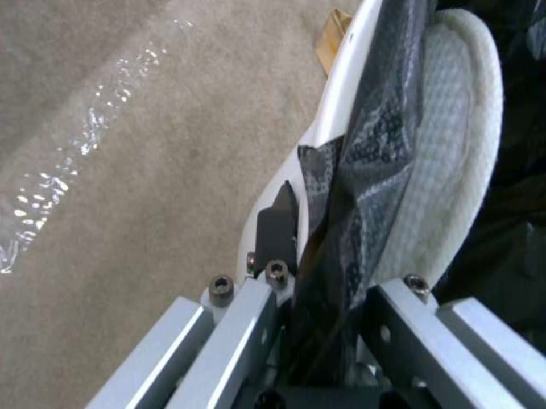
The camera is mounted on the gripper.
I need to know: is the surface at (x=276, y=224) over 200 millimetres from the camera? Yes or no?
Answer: no
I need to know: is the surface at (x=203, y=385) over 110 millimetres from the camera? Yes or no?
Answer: no
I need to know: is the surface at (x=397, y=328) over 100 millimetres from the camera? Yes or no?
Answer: no
